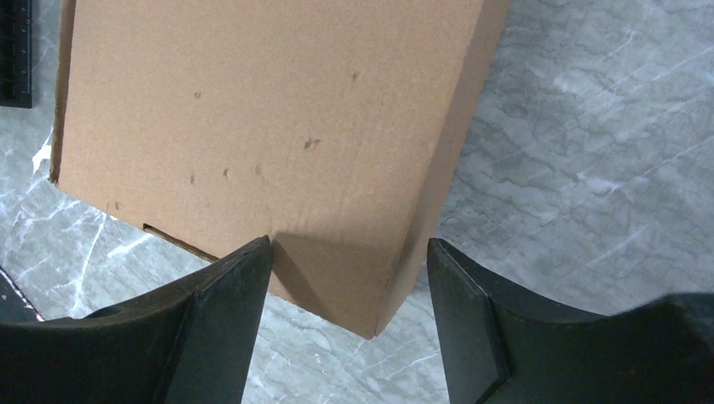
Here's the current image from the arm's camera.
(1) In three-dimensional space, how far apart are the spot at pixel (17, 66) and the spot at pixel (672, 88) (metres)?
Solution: About 0.403 m
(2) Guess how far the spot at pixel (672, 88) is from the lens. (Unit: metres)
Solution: About 0.150 m
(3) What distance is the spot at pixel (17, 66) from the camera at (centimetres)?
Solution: About 26.6 cm
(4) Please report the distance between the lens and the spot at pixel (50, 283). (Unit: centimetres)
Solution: About 30.0 cm
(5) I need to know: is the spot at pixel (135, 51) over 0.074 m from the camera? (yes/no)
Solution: Yes
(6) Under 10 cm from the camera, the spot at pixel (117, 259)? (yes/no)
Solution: No
